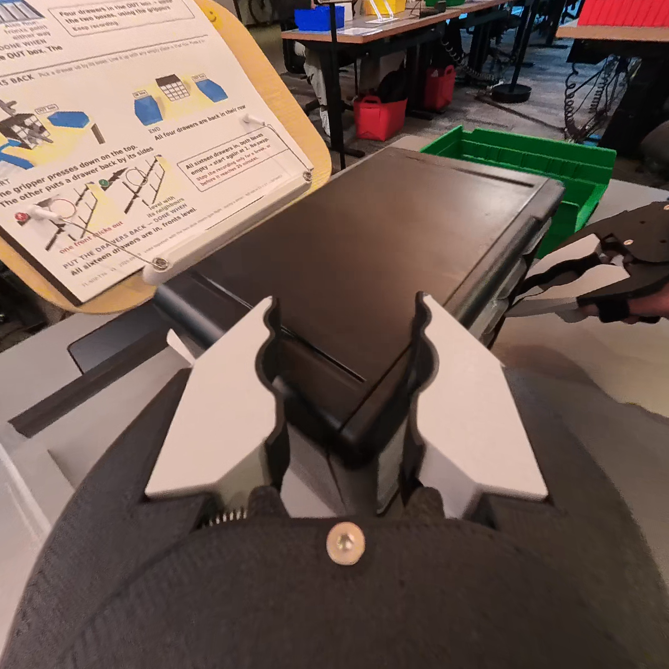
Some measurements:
Prompt: farther from camera: the illustrated instruction sheet at pixel [111, 120] or pixel [582, 127]?
Response: pixel [582, 127]

Prompt: Quick check: how far is pixel [582, 127] from the illustrated instruction sheet at pixel [111, 120] in cm?
Response: 328.0

Prompt: please estimate depth for pixel [353, 409]
In cm, please.
Response: 12.4

Prompt: distance from camera to pixel [30, 461] in cm?
Response: 30.0

Prompt: Checking: how far is pixel [525, 127] from my camera right now in cm?
Response: 256.0

Prompt: Give me the depth of pixel [587, 129]. In cm, please.
Response: 234.2

